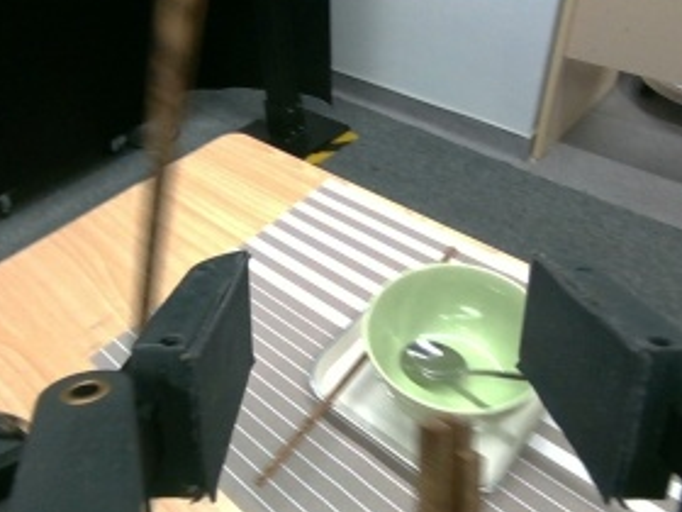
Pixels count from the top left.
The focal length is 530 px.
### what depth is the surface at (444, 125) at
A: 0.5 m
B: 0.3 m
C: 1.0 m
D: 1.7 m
D: 1.7 m

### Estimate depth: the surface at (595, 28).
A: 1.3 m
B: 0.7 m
A: 1.3 m

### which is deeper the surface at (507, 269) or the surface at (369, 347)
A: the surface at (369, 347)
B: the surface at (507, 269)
B: the surface at (507, 269)

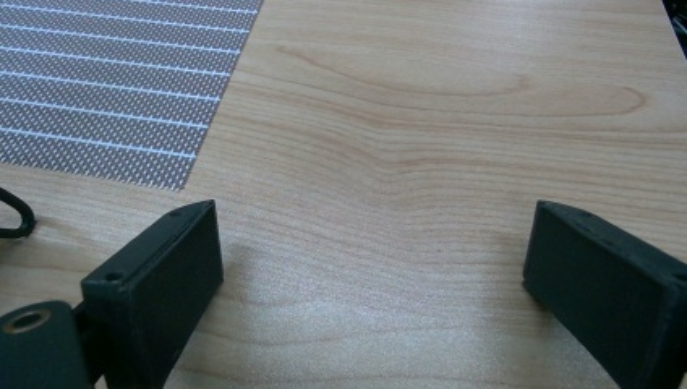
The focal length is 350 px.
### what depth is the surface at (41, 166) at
0.1 m

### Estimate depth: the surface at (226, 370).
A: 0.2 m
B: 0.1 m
B: 0.1 m

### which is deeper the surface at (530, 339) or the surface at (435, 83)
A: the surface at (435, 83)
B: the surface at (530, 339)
A: the surface at (435, 83)

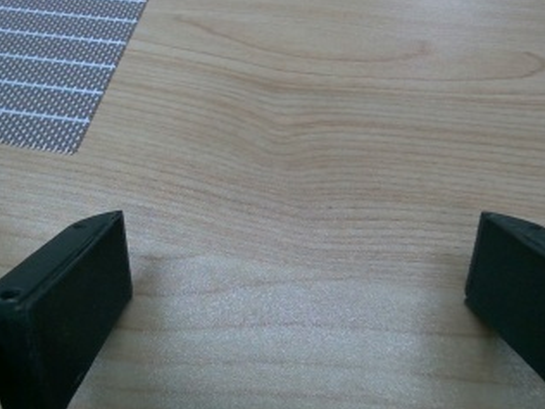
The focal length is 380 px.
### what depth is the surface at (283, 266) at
0.1 m

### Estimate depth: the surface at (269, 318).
0.1 m

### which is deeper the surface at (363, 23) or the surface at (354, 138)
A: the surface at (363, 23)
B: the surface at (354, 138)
A: the surface at (363, 23)

